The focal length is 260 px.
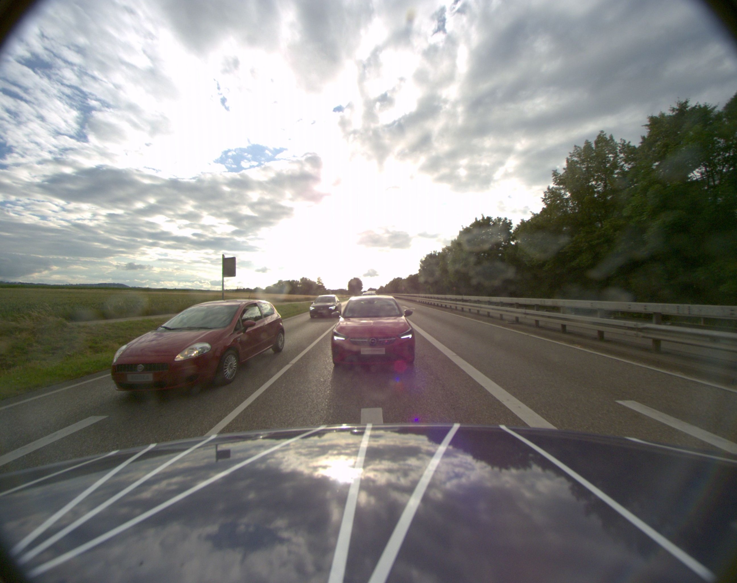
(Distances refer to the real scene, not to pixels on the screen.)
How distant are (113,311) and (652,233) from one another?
2975 cm

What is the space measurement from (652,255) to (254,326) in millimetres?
22358

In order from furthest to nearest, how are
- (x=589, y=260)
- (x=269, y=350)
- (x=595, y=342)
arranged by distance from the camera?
1. (x=589, y=260)
2. (x=595, y=342)
3. (x=269, y=350)

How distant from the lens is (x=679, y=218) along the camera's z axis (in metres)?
12.6

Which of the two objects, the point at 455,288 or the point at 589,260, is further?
the point at 455,288

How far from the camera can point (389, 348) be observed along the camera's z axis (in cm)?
470

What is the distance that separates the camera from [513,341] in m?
8.18

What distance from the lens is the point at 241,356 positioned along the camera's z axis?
16.5ft

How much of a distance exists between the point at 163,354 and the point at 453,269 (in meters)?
45.0

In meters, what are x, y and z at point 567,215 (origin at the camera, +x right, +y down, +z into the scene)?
(16.00, -6.40, 20.91)

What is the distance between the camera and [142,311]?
16.3m

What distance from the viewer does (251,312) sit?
6.12 m

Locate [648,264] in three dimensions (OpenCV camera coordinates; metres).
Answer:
(17.54, -1.85, 16.30)

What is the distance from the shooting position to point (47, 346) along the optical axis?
807cm

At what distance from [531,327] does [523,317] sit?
1.17m

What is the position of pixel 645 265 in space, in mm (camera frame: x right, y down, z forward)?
(17500, -1861, 16473)

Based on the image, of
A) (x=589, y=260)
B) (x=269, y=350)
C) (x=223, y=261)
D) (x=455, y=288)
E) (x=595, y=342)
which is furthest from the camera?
(x=455, y=288)

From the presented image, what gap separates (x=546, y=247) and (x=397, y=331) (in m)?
23.5

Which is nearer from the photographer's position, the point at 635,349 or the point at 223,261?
the point at 635,349

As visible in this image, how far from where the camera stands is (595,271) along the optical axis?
2131cm

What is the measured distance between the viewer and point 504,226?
1559 inches

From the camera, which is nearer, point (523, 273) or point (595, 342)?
point (595, 342)

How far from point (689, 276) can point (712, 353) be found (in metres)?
17.4
